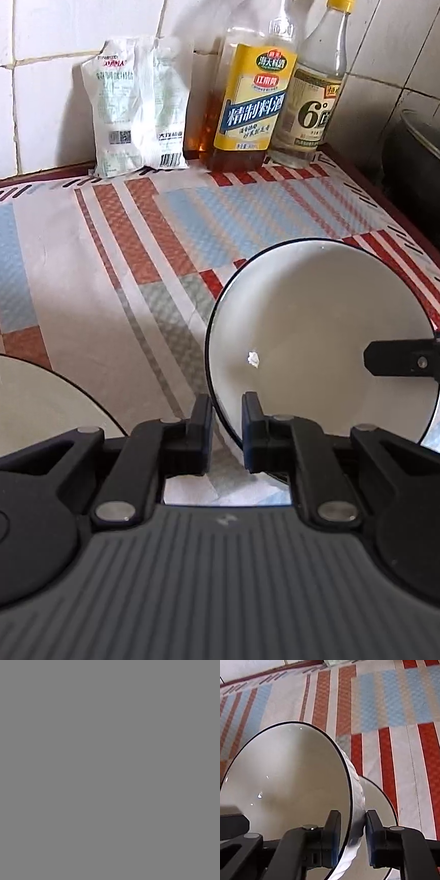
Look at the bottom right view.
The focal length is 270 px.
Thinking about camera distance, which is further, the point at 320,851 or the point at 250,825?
the point at 250,825

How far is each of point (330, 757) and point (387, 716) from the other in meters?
0.183

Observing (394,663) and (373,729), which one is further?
(394,663)

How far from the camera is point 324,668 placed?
0.424 metres

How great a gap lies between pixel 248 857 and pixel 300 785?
10.3 centimetres

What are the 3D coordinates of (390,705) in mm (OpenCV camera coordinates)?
(76, -82, 327)

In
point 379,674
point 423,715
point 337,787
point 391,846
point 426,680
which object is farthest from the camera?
point 379,674

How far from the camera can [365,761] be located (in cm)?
29.7

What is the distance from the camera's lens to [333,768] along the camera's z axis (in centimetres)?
16.3

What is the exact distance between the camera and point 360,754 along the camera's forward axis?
0.305 m

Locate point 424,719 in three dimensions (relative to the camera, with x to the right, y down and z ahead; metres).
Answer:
(0.113, -0.060, 0.302)

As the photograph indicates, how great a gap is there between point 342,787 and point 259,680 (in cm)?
37.8

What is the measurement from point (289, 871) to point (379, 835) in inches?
1.79

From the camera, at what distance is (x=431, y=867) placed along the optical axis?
0.224 feet

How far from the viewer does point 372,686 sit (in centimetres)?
35.8

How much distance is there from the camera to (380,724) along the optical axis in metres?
0.317

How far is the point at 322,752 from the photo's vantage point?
163mm

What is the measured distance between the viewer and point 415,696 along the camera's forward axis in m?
0.327

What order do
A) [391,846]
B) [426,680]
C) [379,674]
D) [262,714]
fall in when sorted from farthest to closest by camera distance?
[262,714] → [379,674] → [426,680] → [391,846]

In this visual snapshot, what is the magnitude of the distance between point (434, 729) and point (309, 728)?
0.617ft

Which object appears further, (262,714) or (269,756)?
(262,714)

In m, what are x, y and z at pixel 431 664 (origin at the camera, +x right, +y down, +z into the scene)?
(0.148, -0.155, 0.352)

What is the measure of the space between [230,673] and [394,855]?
513 mm
